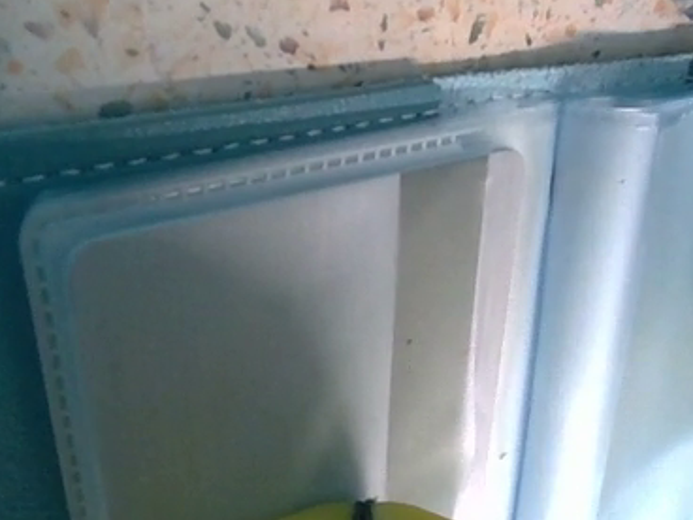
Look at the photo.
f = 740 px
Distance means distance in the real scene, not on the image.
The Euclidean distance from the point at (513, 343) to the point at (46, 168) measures 6.4 cm.
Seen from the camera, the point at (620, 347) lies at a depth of 10.4 cm.
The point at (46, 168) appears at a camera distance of 6.5 cm.
